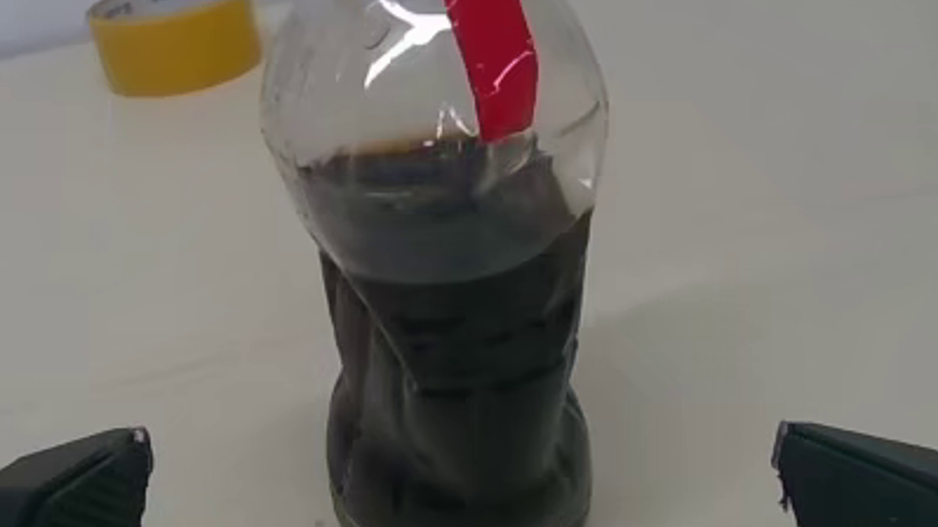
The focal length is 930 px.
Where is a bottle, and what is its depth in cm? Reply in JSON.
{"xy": [433, 116], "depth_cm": 13.8}
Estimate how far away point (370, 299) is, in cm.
15.5
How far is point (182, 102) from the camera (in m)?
0.447
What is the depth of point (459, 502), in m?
0.179
